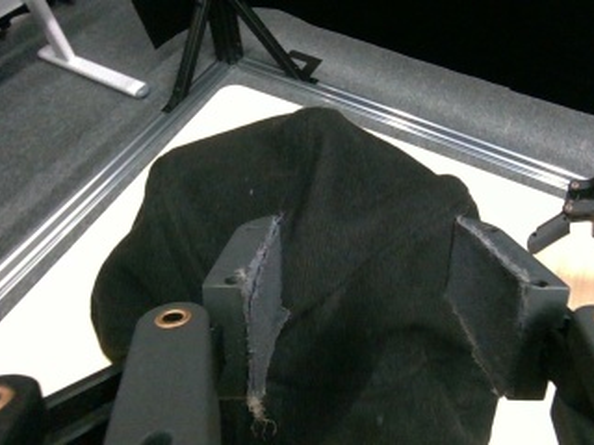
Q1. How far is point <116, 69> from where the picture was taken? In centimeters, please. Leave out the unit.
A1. 163.1

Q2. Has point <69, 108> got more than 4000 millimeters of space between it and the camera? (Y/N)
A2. N

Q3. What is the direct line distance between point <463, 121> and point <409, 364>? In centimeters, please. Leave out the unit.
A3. 153.2

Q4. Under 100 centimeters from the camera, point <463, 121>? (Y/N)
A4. N

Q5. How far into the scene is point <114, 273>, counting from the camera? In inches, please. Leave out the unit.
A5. 7.3

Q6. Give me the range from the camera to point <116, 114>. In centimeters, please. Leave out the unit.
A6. 149.6

